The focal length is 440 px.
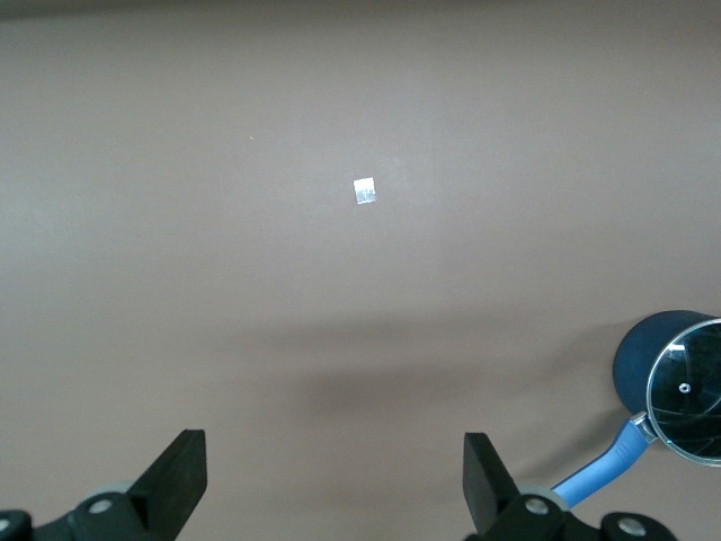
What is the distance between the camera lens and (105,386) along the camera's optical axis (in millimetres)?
594

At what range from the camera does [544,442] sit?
58.2 cm

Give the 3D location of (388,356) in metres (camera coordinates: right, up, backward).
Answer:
(0.032, -0.107, -0.578)

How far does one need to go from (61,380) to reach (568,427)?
692 millimetres

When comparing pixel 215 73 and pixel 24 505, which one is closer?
pixel 215 73

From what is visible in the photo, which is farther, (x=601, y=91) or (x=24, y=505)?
(x=24, y=505)

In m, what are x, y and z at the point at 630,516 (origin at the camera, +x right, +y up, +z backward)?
(0.059, -0.054, -0.097)

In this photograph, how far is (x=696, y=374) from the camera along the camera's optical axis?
544mm

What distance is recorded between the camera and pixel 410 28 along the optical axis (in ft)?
1.764

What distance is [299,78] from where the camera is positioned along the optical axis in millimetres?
548

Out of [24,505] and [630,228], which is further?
[24,505]

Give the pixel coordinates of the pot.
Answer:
(673, 387)

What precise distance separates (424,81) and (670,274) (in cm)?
40.0

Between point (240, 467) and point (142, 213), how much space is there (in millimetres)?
367

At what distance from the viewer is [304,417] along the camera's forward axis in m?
0.589

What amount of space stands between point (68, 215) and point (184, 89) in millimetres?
228

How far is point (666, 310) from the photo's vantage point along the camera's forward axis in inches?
22.06

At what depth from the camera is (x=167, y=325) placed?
583mm
